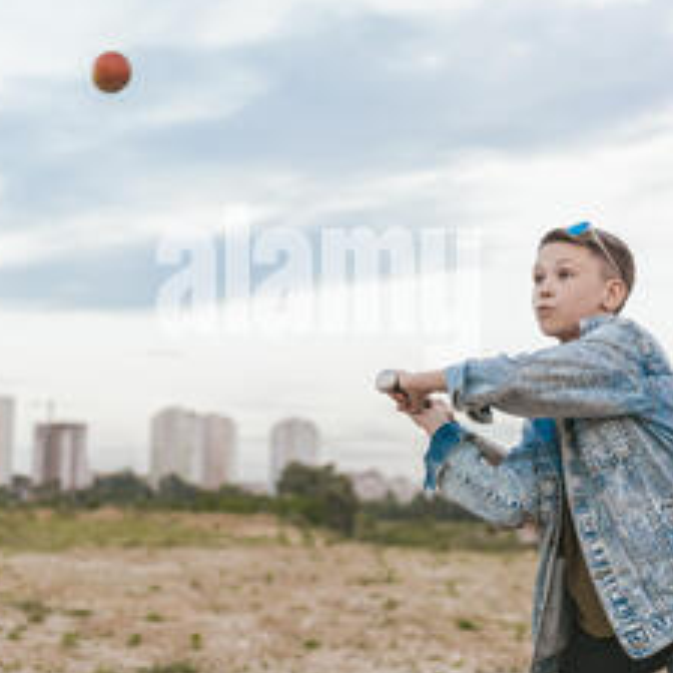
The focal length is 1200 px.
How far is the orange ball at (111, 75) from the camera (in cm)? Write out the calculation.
Edge pixels: (111, 50), (111, 94)
Physical size: about 23.4 cm
Size in pixels = 94 - 50 = 44 px
Distance from the camera = focal length * physical size / size in pixels = 1200 * 23.4 / 44 = 638.2 cm
